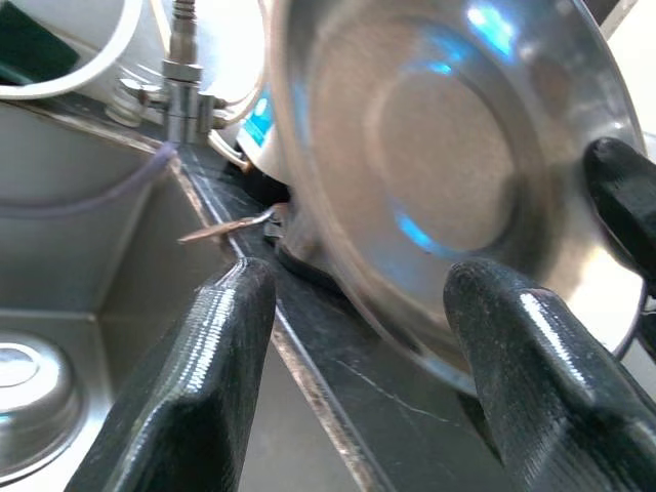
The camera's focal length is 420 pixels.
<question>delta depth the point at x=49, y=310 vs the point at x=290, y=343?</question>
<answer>0.198 metres</answer>
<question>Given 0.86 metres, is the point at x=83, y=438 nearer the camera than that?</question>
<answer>yes</answer>
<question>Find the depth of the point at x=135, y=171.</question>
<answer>0.410 metres</answer>
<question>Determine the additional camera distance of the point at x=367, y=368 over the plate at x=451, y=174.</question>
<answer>0.082 metres</answer>
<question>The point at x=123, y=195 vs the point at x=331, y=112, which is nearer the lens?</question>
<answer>the point at x=331, y=112</answer>
